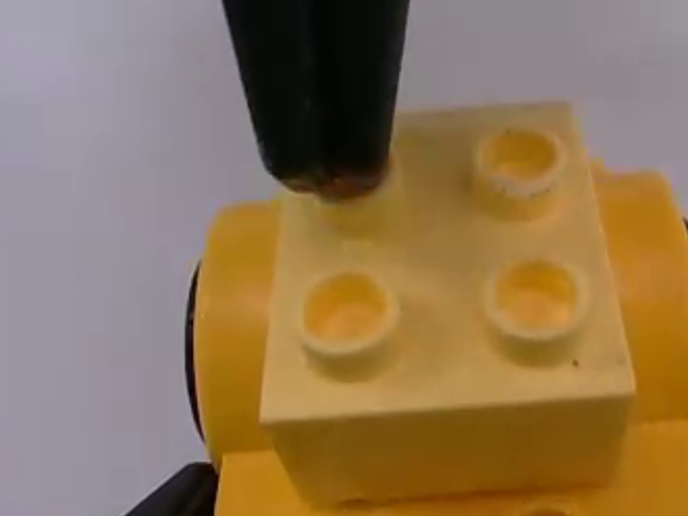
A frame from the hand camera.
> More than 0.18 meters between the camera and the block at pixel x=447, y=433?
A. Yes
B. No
B
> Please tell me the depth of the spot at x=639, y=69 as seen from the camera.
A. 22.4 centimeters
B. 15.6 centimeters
B
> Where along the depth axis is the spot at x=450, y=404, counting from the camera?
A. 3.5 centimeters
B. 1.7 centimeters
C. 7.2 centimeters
C
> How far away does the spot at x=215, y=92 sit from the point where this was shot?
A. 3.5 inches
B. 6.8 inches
B
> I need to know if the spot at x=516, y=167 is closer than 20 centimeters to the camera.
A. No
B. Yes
B
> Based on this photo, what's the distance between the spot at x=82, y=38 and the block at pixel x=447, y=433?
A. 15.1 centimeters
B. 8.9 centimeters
A
